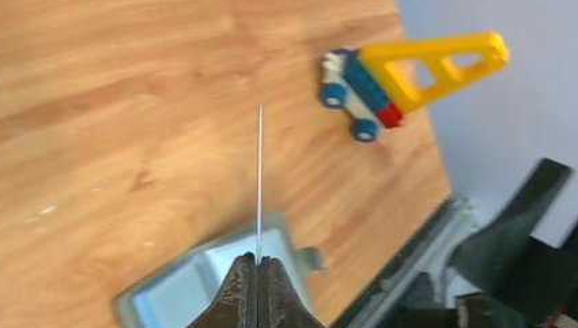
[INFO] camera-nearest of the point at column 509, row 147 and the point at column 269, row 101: the point at column 269, row 101
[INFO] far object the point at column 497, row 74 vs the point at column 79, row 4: the point at column 497, row 74
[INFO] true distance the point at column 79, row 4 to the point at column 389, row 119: 35.2cm
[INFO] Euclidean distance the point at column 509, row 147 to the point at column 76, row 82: 63.4cm
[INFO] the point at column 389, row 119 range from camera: 63.8cm
